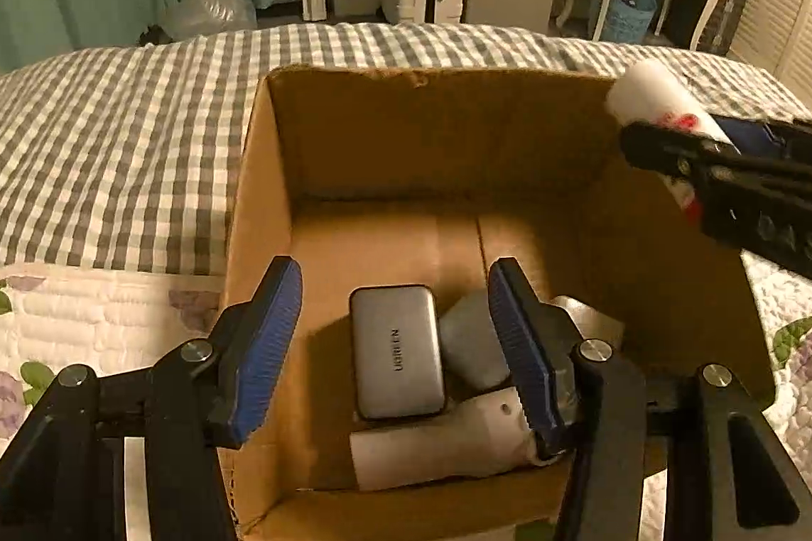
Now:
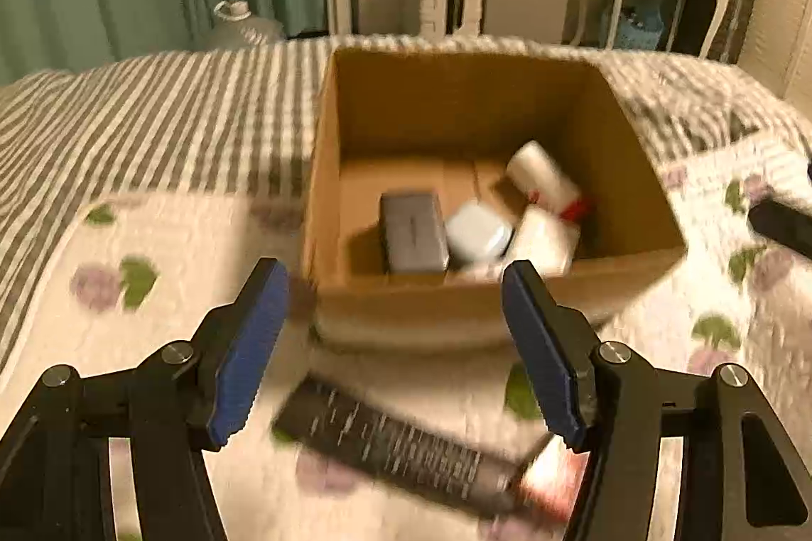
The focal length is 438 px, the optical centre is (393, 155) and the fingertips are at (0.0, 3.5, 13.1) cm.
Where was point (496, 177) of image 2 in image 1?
[508, 239]
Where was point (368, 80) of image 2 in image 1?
[320, 110]
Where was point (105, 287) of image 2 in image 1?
[9, 403]
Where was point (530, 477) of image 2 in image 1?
out of view
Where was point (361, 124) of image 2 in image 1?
[317, 170]
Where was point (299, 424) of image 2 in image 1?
out of view
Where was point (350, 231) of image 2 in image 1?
[310, 326]
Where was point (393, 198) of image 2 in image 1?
[366, 292]
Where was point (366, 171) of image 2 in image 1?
[328, 233]
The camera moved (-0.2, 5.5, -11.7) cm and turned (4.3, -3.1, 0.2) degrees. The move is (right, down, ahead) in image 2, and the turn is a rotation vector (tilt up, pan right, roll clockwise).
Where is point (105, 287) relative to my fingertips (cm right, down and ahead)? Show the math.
Same point in image 1: (9, 403)
Lens distortion: too large to triangulate
Depth ≈ 26.6 cm
Right of the camera ≈ -21.6 cm
Down from the camera ≈ 9.9 cm
Offset = (right, down, depth) - fingertips = (-21.6, 9.9, 26.6) - (0.0, 3.5, 13.1) = (-21.6, 6.4, 13.5) cm
Between the fingers? no
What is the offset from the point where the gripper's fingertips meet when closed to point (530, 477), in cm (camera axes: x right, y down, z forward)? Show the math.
Same point in image 1: out of view, so can't triangulate
Depth ≈ 19.5 cm
Right of the camera ≈ 8.0 cm
Down from the camera ≈ 18.8 cm
Offset = (right, down, depth) - fingertips = (8.0, 18.8, 19.5) - (0.0, 3.5, 13.1) = (8.0, 15.3, 6.4) cm
Between the fingers? no
